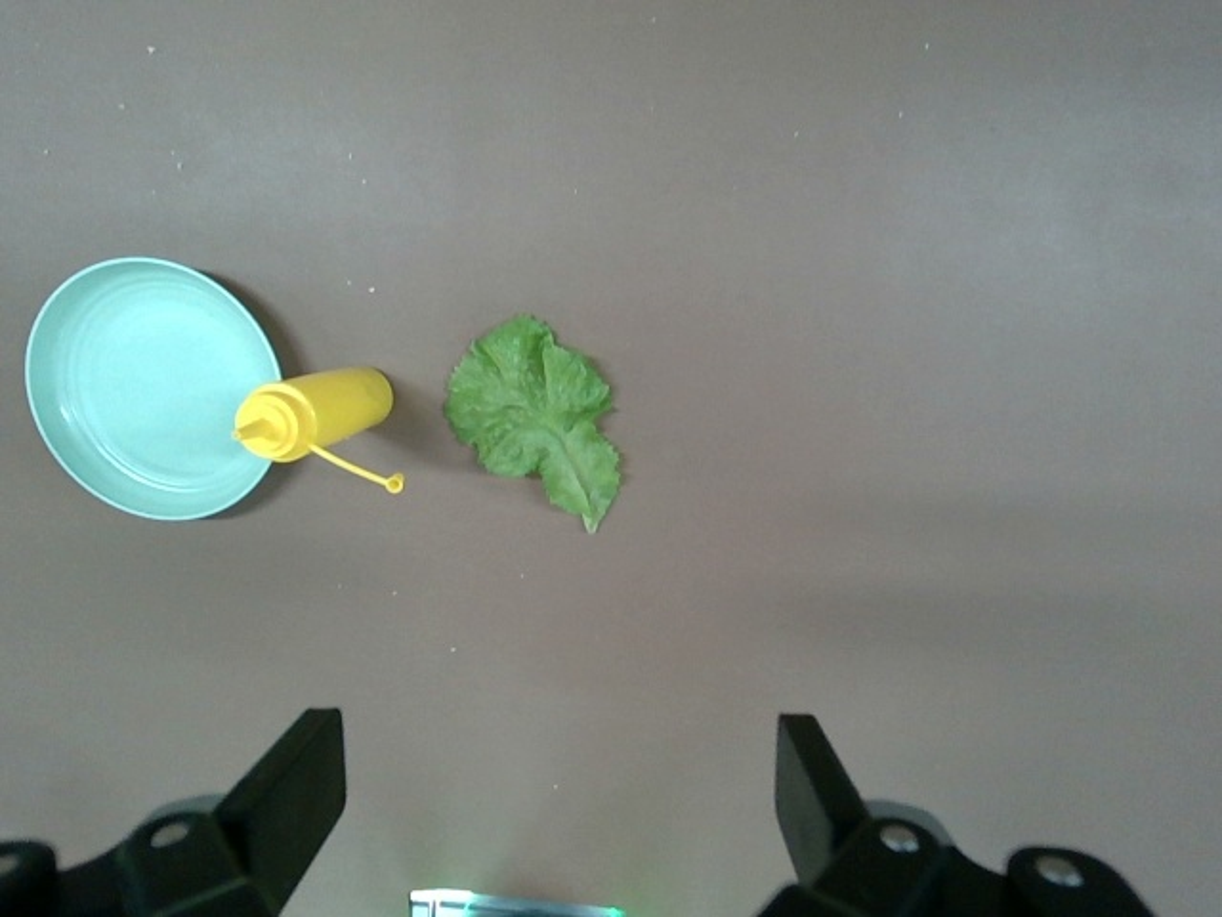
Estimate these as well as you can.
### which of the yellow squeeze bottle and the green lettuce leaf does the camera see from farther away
green lettuce leaf

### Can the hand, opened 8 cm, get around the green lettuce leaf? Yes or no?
No

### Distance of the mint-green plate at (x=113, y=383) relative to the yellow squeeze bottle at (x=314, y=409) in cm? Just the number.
24.8

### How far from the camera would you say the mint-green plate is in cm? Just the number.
57.3

